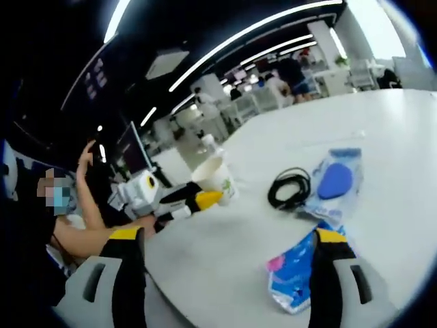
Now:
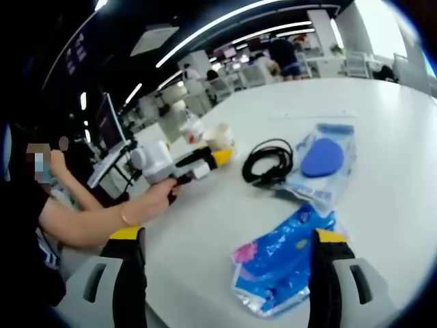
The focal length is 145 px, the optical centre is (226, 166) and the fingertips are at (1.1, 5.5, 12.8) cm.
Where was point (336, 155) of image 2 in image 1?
[346, 177]
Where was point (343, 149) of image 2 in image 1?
[352, 172]
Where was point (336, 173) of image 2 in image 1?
[347, 194]
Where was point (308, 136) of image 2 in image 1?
[322, 162]
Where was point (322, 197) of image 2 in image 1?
[335, 214]
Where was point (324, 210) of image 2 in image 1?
[336, 225]
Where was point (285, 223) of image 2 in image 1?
[306, 238]
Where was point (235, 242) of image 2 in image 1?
[266, 257]
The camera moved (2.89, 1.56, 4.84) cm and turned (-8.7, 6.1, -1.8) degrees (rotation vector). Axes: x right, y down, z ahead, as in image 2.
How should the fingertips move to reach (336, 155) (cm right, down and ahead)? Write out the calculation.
Match in image 1: (346, 177)
Lens distortion: too large to triangulate
Depth by eye: about 20.5 cm
Right of the camera: about 19.8 cm
Down from the camera: about -2.0 cm
Offset = (right, down, depth) - fingertips = (19.8, -2.0, 20.5) - (1.1, 5.5, 12.8) = (18.7, -7.5, 7.7) cm
Would closing now pinch that exact spot? no
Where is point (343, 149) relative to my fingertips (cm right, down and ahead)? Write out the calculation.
Match in image 1: (352, 172)
Lens distortion: too large to triangulate
Depth by eye: about 20.5 cm
Right of the camera: about 22.2 cm
Down from the camera: about -3.1 cm
Offset = (right, down, depth) - fingertips = (22.2, -3.1, 20.5) - (1.1, 5.5, 12.8) = (21.1, -8.6, 7.7) cm
Would closing now pinch that exact spot? no
